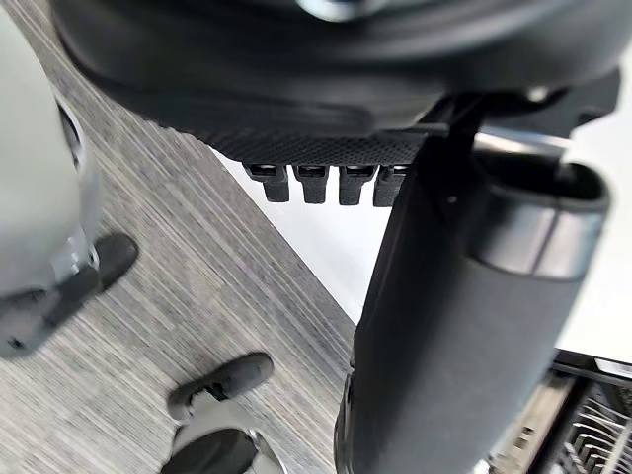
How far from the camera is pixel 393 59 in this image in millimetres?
43

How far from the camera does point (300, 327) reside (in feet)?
2.118

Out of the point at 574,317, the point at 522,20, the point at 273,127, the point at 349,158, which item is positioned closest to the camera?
the point at 522,20

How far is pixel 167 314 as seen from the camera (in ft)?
1.759

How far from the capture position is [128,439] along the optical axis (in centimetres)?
50.9

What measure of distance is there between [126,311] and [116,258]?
96 mm

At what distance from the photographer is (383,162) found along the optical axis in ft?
0.272

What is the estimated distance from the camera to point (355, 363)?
0.219 feet

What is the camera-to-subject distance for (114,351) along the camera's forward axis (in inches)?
19.75

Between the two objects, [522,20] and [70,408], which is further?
[70,408]

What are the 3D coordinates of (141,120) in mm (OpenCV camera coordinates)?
(-336, -232, 523)

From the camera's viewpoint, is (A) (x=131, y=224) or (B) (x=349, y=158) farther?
(A) (x=131, y=224)

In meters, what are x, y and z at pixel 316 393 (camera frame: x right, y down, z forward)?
(-0.032, 0.318, 0.659)

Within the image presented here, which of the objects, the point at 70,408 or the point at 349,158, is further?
the point at 70,408

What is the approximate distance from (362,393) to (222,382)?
553mm

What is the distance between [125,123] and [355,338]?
62.2cm

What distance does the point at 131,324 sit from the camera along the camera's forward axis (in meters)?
0.514

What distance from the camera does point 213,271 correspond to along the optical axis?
1.874 feet

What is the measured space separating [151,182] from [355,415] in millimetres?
589

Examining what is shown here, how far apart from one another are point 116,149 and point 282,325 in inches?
17.51

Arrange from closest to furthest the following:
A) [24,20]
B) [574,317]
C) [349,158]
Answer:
[349,158] < [574,317] < [24,20]

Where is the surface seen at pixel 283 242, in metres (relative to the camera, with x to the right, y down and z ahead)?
(-0.101, -0.019, 0.633)

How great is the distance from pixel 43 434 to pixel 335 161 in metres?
0.681
